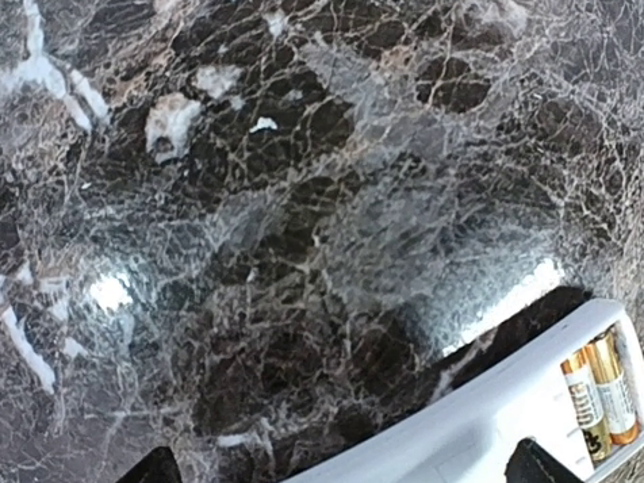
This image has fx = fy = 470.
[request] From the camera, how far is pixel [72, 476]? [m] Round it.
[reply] Approximately 0.11 m.
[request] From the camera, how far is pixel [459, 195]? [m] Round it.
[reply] Approximately 0.11 m.
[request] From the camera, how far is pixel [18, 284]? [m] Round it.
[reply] Approximately 0.11 m.
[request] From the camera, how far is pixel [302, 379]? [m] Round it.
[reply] Approximately 0.11 m.
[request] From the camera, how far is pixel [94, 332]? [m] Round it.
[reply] Approximately 0.11 m.
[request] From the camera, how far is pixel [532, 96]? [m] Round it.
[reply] Approximately 0.11 m.
